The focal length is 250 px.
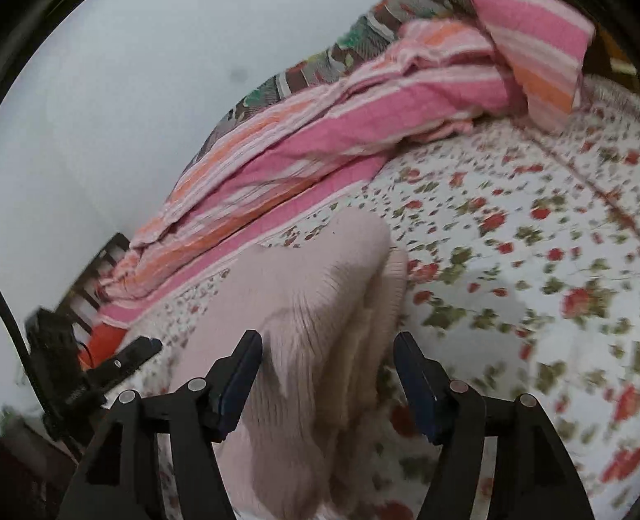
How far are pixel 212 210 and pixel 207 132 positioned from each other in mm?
351

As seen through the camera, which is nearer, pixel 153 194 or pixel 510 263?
pixel 510 263

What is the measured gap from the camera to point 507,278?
12.9 centimetres

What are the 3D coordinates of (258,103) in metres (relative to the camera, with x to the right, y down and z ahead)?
(-0.150, -0.374, 0.511)

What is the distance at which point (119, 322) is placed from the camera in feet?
2.520

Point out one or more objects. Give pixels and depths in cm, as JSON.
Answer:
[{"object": "bunched garment", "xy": [323, 303], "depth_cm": 12.2}]

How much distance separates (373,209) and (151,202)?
1.048m

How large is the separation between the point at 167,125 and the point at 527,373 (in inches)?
40.49

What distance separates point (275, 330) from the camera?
0.390ft

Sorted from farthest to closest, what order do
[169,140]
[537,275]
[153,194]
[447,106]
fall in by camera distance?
[153,194] → [169,140] → [447,106] → [537,275]

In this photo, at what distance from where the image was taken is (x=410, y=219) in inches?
9.90

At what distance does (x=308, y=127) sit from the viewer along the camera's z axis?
0.405 metres

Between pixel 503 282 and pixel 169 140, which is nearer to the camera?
pixel 503 282

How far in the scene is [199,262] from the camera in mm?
620

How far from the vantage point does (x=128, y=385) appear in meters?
0.383

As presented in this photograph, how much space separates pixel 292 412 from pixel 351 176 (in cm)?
38.9

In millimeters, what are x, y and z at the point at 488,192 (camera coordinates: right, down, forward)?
(166, -69, 206)

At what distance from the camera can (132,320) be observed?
2.506ft
